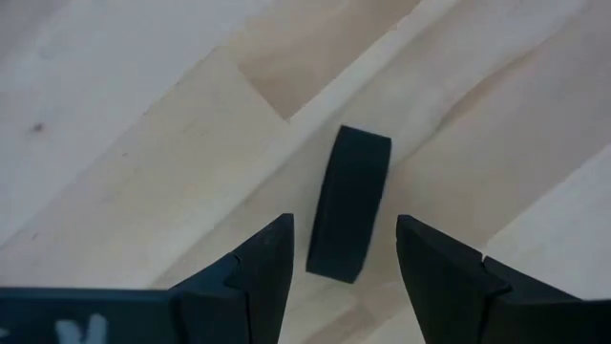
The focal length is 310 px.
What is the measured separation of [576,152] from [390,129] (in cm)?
7.4

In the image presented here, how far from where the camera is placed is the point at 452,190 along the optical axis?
12.8 centimetres

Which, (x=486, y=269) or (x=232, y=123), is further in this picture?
(x=232, y=123)

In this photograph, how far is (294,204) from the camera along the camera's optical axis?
0.134 meters

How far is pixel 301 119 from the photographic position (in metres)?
0.134

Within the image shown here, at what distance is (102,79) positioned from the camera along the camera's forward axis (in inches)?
5.62

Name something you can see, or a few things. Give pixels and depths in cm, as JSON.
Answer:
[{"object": "black block", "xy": [350, 203], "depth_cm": 11.6}]

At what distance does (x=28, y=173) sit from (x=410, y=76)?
182mm

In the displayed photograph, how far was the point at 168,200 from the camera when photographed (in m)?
0.139

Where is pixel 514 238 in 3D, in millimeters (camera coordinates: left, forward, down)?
(-84, 125, 26)

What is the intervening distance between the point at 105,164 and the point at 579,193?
20.5 centimetres

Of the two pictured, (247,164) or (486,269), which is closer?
(486,269)

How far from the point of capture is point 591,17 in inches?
4.88

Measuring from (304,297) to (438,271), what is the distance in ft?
0.238

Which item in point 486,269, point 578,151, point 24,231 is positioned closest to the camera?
point 486,269

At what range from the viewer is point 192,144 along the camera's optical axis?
138mm

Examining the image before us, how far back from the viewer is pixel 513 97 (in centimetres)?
12.6

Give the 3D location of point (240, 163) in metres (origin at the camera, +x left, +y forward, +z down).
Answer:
(0.030, 0.136, -0.005)
